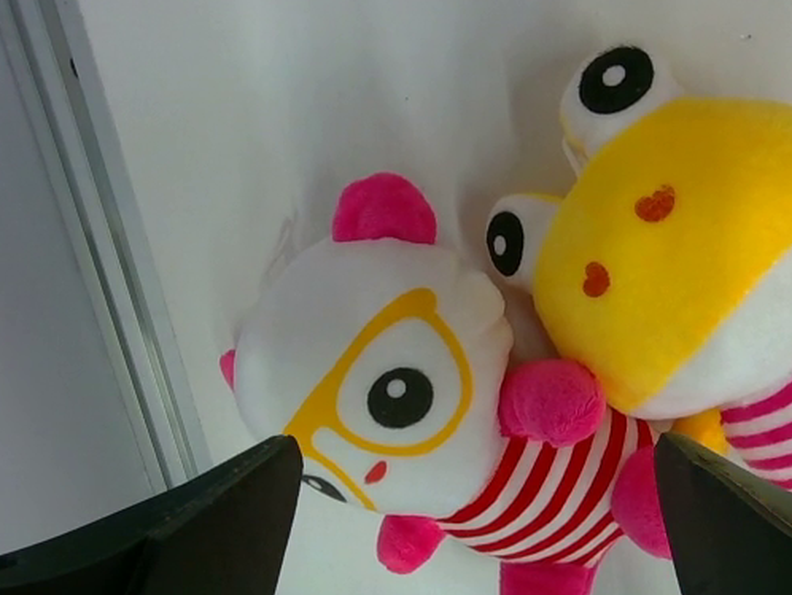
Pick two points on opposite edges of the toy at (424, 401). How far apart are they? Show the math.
Physical size ~ 17.6 cm
Edge pixels: (290, 266), (595, 572)
Apparent size = sqrt((595 - 290)**2 + (572 - 266)**2) = 432 px
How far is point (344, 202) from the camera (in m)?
0.221
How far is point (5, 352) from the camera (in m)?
0.301
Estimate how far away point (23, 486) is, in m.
0.309
